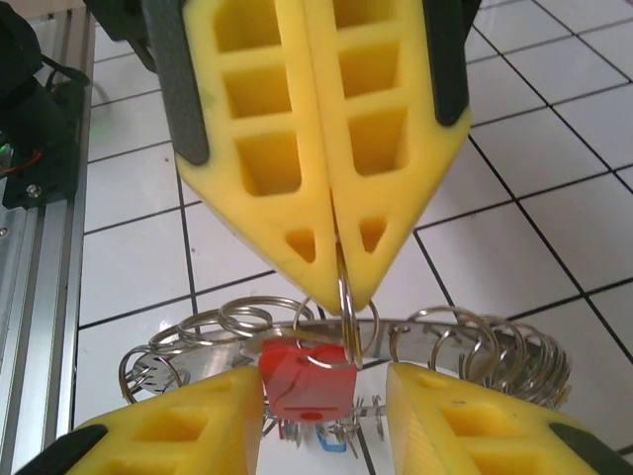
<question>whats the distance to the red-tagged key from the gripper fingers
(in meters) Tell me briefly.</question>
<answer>0.008 m.</answer>
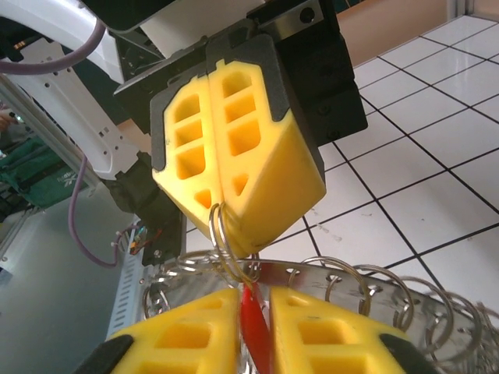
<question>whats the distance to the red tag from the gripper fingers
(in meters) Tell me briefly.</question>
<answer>0.011 m.</answer>
